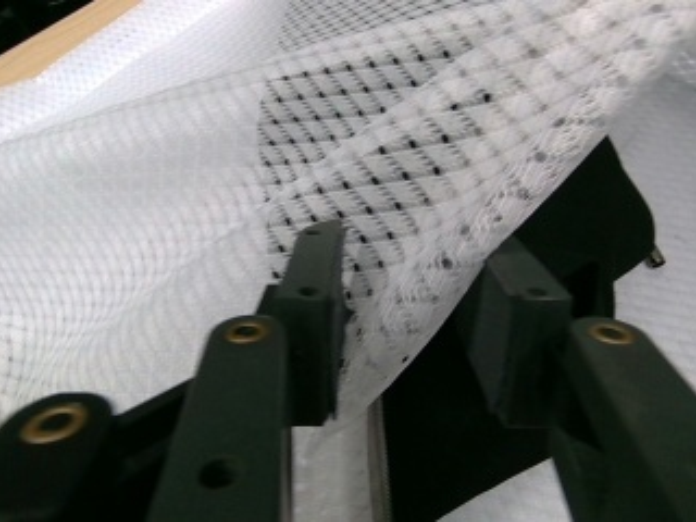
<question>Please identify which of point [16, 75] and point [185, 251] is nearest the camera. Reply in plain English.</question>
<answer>Comparing point [16, 75] with point [185, 251], the nearer to the camera is point [185, 251].</answer>
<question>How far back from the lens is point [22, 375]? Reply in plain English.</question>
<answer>The camera sees point [22, 375] at a depth of 192 millimeters.</answer>
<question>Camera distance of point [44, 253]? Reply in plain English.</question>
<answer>Point [44, 253] is at a depth of 212 millimeters.</answer>
